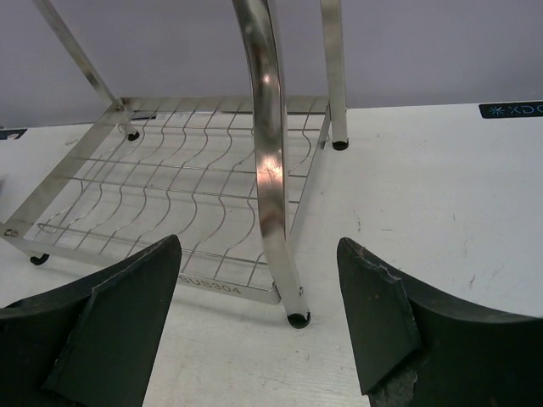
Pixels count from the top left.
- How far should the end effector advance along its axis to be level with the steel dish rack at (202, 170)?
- 28.7 cm.
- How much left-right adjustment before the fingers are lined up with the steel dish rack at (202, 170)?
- Left 10.3 cm.
